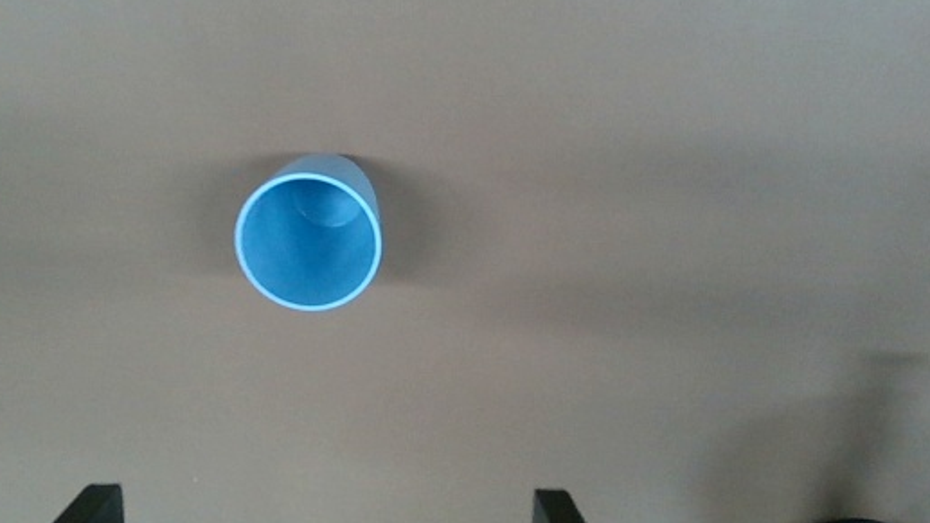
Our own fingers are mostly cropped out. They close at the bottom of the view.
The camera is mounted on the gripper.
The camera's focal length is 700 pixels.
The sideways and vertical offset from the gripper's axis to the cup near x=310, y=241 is 3.2 centimetres left and 3.2 centimetres up.
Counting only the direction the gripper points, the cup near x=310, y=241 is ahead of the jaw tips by 30.1 centimetres.
